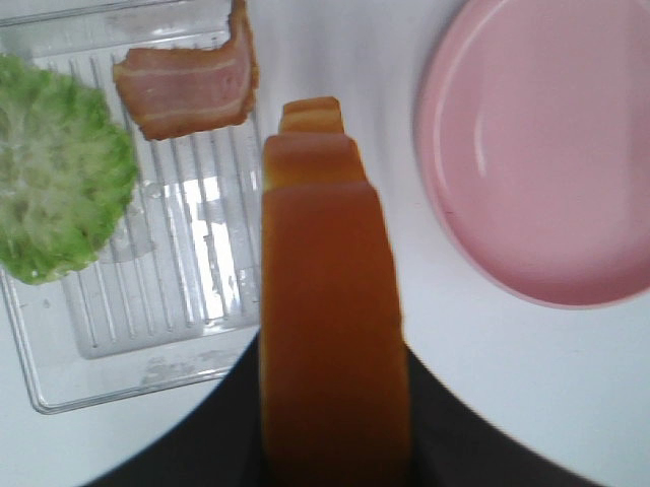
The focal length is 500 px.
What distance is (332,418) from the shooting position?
0.063m

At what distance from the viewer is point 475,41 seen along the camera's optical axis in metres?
0.285

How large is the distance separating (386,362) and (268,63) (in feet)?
0.819

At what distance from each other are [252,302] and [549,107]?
0.706 ft

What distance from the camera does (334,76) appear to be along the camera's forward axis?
0.959 ft

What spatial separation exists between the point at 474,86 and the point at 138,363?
26.0 cm

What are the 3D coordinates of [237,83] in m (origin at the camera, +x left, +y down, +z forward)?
(0.045, -0.072, 0.264)

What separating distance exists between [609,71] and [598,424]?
0.782 ft

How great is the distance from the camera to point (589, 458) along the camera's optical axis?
35.6 cm

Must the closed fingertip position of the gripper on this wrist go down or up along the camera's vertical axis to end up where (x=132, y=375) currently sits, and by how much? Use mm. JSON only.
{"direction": "down", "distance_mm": 63}

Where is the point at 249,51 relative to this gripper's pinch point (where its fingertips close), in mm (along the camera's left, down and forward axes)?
(39, -121, 144)

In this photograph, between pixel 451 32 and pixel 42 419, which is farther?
pixel 42 419

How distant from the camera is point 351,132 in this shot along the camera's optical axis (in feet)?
0.984

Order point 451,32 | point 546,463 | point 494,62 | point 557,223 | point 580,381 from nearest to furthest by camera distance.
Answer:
point 546,463 → point 451,32 → point 494,62 → point 557,223 → point 580,381

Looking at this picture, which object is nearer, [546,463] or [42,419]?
[546,463]

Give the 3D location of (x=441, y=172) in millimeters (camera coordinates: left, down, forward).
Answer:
(-69, -28, 291)

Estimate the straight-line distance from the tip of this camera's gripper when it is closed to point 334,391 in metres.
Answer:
0.058

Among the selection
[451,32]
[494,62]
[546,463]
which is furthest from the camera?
[494,62]

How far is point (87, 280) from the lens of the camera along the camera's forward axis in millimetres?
296

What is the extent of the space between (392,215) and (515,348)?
0.125 meters

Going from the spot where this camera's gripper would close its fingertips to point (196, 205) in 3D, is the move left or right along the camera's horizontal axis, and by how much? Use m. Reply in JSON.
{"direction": "left", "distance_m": 0.075}

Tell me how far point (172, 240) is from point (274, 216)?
0.792 feet

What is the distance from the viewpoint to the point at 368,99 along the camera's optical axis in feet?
0.974

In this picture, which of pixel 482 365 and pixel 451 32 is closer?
pixel 451 32

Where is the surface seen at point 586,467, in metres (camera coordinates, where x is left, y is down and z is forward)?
(-0.186, 0.174, 0.357)

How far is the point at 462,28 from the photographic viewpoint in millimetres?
272

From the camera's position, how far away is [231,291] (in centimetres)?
30.5
